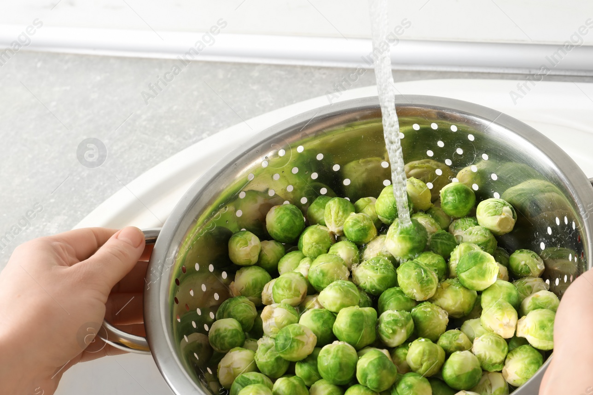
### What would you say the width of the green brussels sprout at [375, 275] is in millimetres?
27

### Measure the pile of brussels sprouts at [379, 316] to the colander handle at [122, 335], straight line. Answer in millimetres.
159

